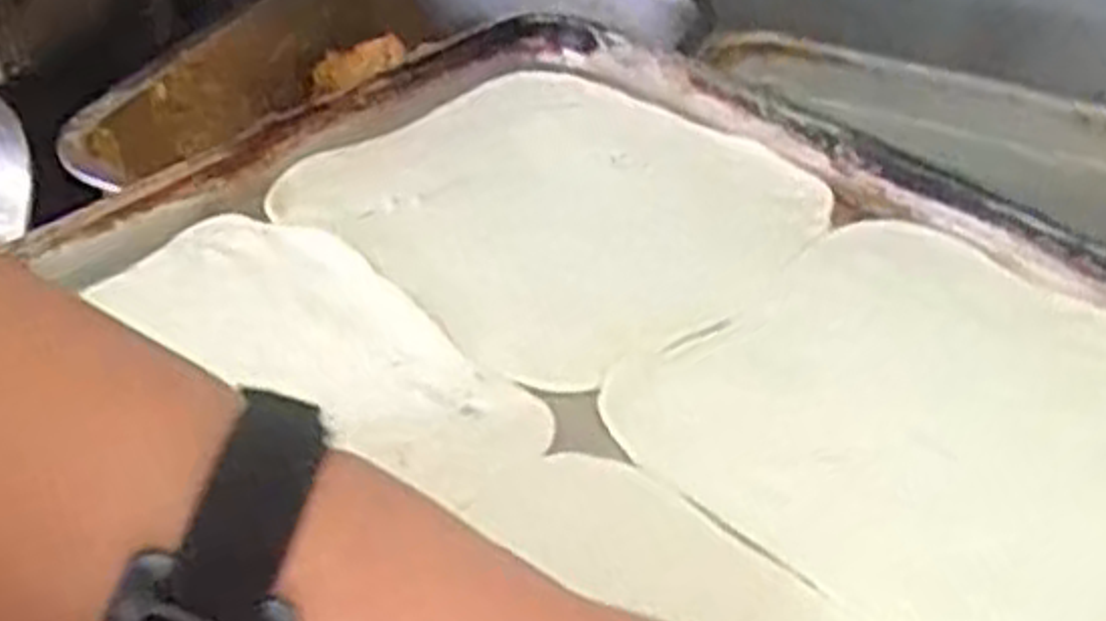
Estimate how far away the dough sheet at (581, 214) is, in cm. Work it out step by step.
Edges: (267, 200), (829, 221)
Actual size ≈ 24.4 cm
Apparent size = √((829 − 267)² + (221 − 200)²) = 562 px
Focal length ≈ 1280 px
Distance = focal length × actual size / apparent size = 1280 × 24.4 / 562 = 55.6 cm
